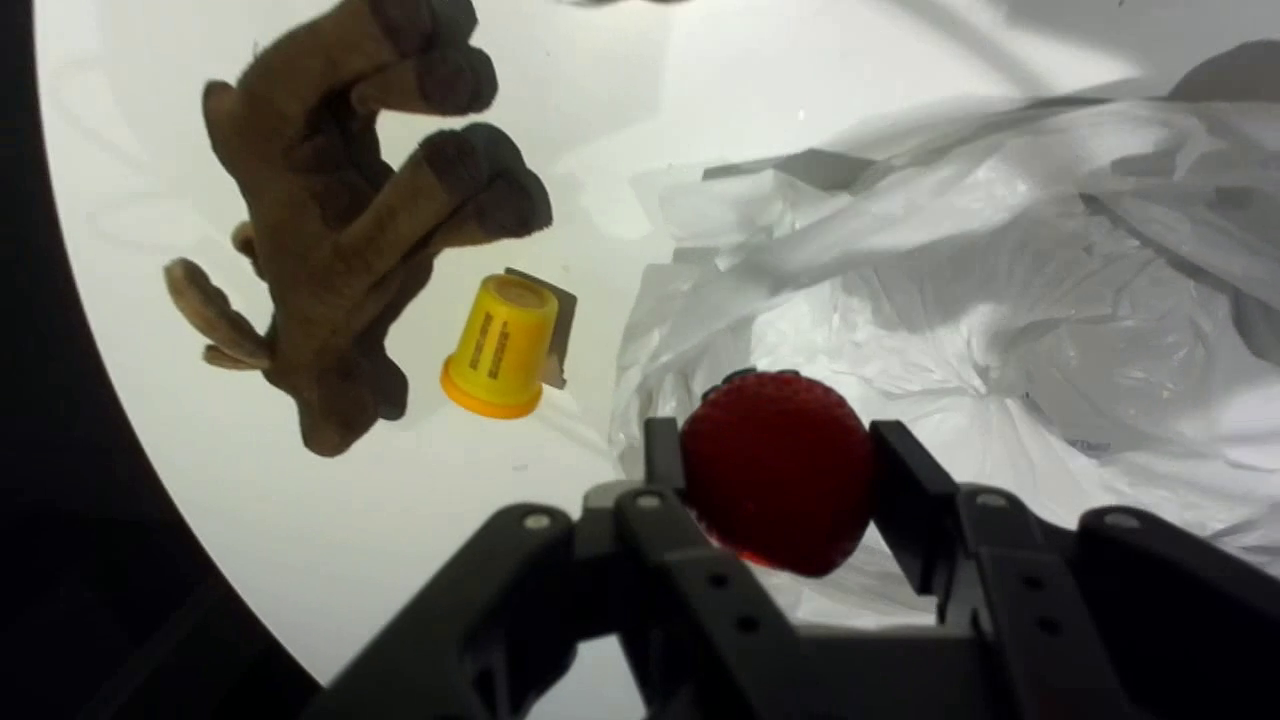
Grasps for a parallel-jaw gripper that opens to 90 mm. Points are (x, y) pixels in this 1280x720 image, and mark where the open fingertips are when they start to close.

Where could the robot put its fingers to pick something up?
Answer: [[421, 318], [587, 375]]

